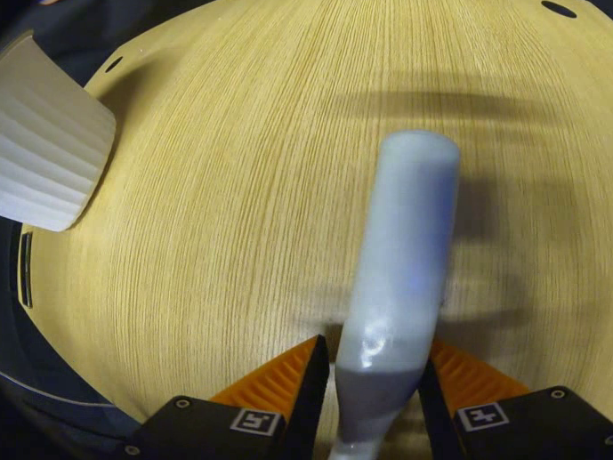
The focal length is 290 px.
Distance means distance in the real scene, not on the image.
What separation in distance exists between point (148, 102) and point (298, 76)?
0.20 metres

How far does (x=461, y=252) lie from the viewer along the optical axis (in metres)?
0.14

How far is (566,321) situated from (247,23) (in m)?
0.46

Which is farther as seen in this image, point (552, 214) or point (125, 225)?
point (125, 225)

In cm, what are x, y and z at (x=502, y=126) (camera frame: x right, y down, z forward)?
(12.6, -7.8, 14.4)

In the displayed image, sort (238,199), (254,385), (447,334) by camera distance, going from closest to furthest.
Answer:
1. (254,385)
2. (447,334)
3. (238,199)

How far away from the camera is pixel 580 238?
0.367 feet

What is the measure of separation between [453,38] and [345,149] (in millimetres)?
167

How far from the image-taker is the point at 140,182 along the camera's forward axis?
227mm

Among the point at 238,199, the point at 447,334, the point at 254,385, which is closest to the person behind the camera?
the point at 254,385

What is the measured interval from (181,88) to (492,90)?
29.9cm

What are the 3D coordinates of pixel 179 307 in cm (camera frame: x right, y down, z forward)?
(-9.2, 6.1, 18.2)

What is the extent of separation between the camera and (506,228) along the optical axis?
0.13 meters

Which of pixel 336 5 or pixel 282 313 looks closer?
pixel 282 313

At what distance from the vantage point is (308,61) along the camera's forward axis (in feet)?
0.68

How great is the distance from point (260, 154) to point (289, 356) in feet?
0.48

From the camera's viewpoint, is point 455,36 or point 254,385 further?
point 455,36

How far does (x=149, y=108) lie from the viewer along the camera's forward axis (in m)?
0.27

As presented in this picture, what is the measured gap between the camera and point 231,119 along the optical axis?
8.28 inches

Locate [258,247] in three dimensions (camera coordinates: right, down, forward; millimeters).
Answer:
(-30, 12, 172)

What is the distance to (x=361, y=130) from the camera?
6.80 inches

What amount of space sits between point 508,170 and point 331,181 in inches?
4.36

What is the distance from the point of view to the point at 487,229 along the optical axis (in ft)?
0.44
